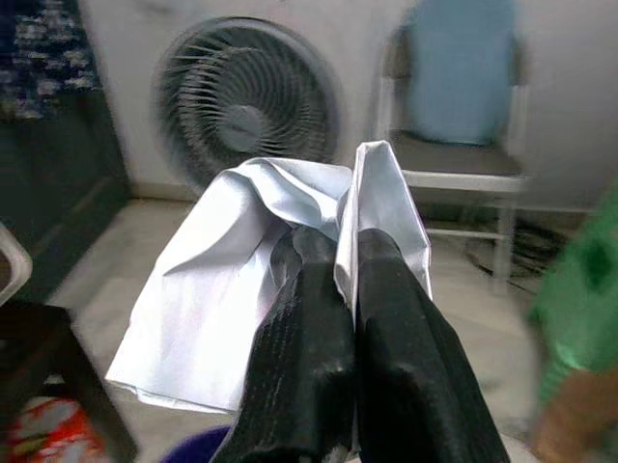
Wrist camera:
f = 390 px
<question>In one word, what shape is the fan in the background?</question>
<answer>Round</answer>
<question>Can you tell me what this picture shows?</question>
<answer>A black gripper holds a white, fabric-like sheet in a room with a large fan and a chair blurred in the background.</answer>
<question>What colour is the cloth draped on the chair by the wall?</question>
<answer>Light blue</answer>
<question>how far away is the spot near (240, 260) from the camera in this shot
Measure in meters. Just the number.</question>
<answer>0.116</answer>
